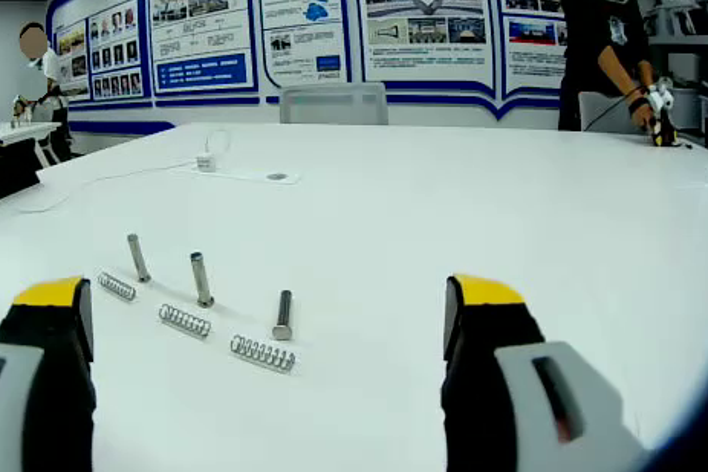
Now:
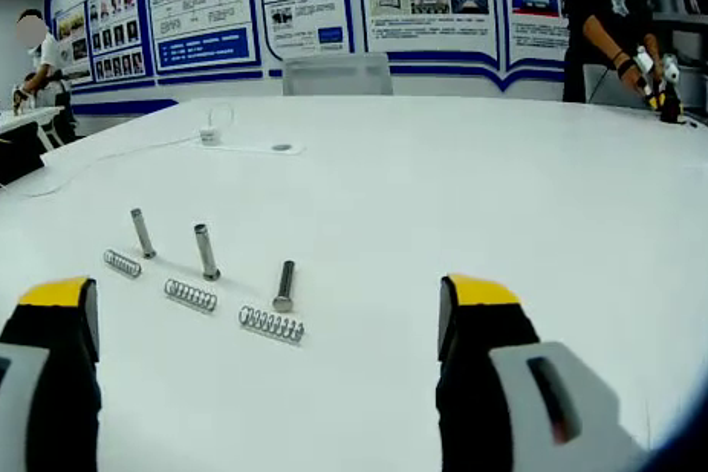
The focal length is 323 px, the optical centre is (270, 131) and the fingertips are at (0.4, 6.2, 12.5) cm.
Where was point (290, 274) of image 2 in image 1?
[288, 303]
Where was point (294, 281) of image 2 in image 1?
[292, 310]
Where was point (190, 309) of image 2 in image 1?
[184, 334]
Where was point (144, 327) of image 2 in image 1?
[138, 350]
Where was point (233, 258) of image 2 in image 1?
[227, 287]
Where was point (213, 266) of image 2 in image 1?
[207, 293]
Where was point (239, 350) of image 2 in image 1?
[232, 377]
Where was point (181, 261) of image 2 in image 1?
[176, 287]
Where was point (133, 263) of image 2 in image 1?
[128, 287]
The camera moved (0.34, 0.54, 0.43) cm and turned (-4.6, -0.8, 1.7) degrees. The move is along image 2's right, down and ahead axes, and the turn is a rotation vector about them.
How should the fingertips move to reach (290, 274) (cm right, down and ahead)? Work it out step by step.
Match in image 1: (288, 303)
Lens distortion: too large to triangulate
Depth ≈ 26.9 cm
Right of the camera ≈ 1.8 cm
Down from the camera ≈ 12.9 cm
Offset = (right, down, depth) - fingertips = (1.8, 12.9, 26.9) - (0.4, 6.2, 12.5) = (1.4, 6.7, 14.4) cm
Would the fingertips close on that exact spot? no
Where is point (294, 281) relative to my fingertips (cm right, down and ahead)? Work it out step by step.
Match in image 1: (292, 310)
Lens distortion: too large to triangulate
Depth ≈ 27.2 cm
Right of the camera ≈ 2.2 cm
Down from the camera ≈ 13.8 cm
Offset = (right, down, depth) - fingertips = (2.2, 13.8, 27.2) - (0.4, 6.2, 12.5) = (1.8, 7.6, 14.7) cm
Would the fingertips close on that exact spot? no
